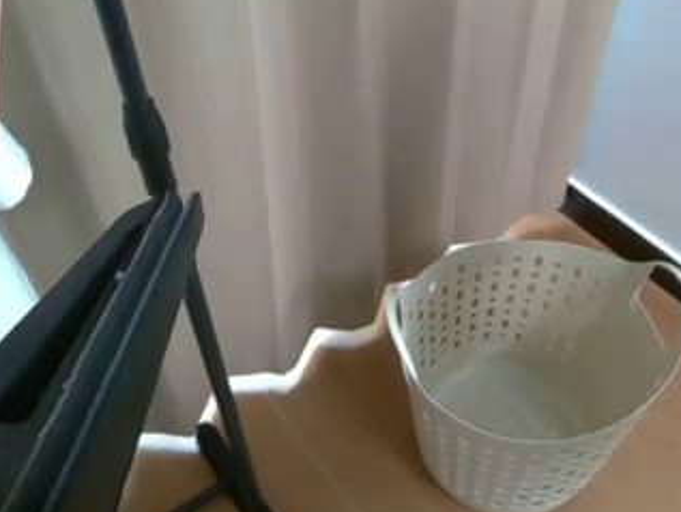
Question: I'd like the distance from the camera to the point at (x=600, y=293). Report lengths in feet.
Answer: 3.9 feet

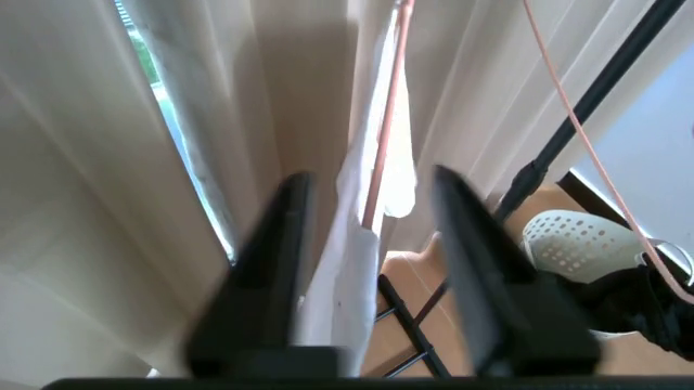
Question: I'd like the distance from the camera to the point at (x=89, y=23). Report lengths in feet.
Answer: 0.9 feet

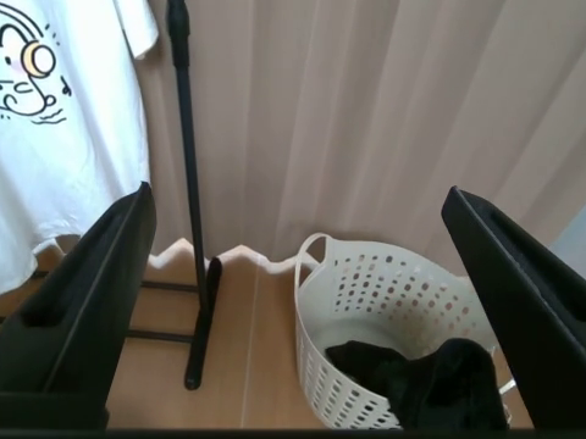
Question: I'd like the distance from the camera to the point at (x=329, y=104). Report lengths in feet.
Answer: 2.9 feet

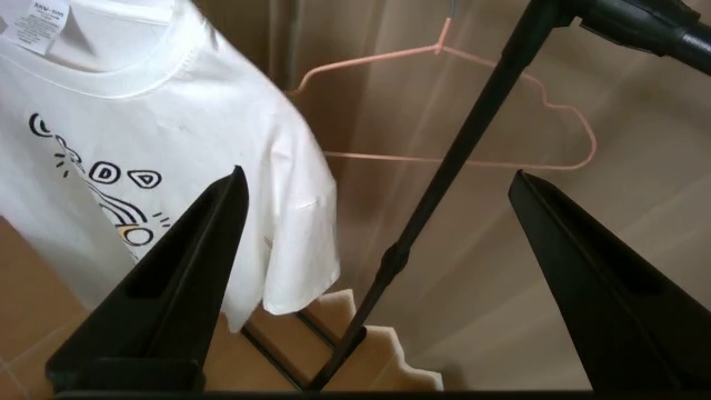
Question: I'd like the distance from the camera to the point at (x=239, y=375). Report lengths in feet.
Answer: 3.7 feet

